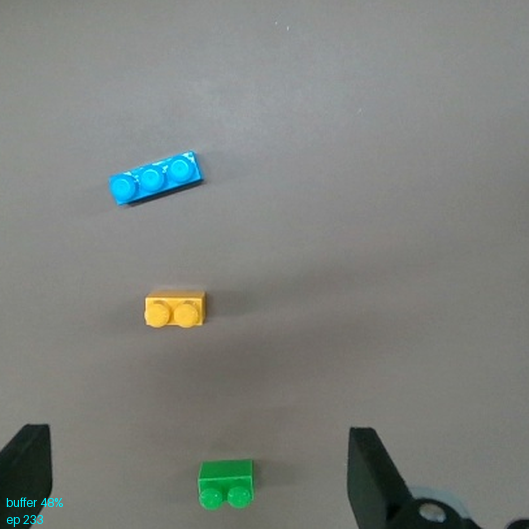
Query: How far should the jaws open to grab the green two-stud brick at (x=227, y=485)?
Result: 0.064 m.
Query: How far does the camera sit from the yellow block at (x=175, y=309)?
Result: 0.545 m.
